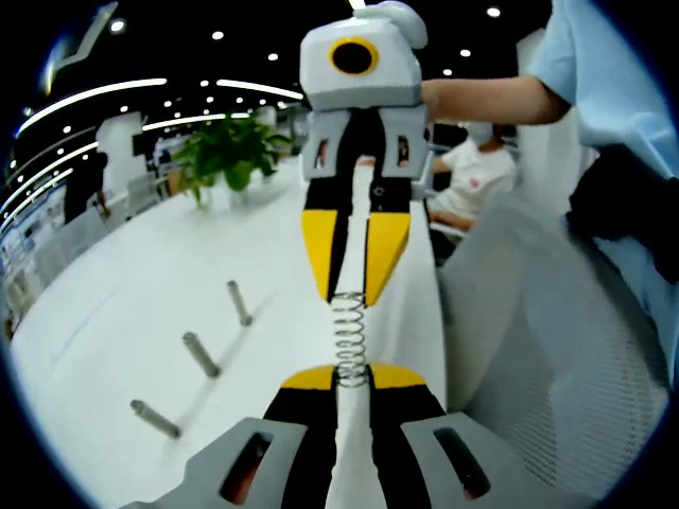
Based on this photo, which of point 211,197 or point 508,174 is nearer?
point 211,197

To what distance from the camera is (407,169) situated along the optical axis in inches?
4.44

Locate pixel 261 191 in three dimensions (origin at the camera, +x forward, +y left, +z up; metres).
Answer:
(0.758, 0.309, 0.251)

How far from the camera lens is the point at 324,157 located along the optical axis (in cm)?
12.9

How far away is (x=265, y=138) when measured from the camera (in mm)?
531

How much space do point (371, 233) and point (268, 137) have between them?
0.58m

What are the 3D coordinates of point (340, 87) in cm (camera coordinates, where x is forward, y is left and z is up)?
(11.0, 0.4, 10.7)

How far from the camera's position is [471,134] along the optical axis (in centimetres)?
77.2

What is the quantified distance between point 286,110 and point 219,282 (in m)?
6.00

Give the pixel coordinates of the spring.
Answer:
(349, 334)

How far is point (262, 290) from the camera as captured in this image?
293 millimetres

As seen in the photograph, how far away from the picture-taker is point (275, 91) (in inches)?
168.65

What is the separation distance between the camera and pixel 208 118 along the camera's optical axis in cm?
400.5

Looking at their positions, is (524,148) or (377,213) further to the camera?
(524,148)

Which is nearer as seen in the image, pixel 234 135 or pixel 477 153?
pixel 234 135

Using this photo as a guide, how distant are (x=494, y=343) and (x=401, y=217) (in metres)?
0.17

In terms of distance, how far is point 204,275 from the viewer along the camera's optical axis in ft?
1.05

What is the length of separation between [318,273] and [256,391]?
14.4cm
